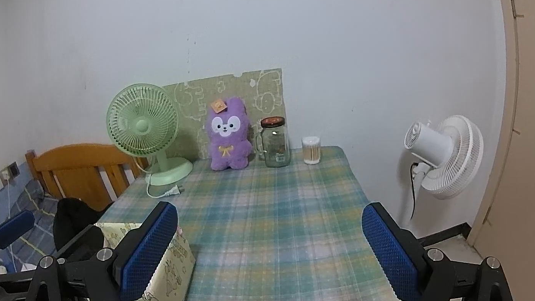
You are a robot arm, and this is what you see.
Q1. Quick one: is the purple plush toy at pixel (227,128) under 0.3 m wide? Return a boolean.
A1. True

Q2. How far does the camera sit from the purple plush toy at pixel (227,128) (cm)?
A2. 70.9 cm or so.

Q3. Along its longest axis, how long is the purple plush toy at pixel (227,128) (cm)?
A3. It measures roughly 18.7 cm.

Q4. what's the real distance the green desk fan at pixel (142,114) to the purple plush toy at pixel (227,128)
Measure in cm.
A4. That's roughly 25.9 cm.

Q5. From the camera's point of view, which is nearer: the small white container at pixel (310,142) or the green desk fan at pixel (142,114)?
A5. The closer one is the green desk fan.

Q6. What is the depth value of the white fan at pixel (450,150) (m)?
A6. It's roughly 0.581 m from the lens.

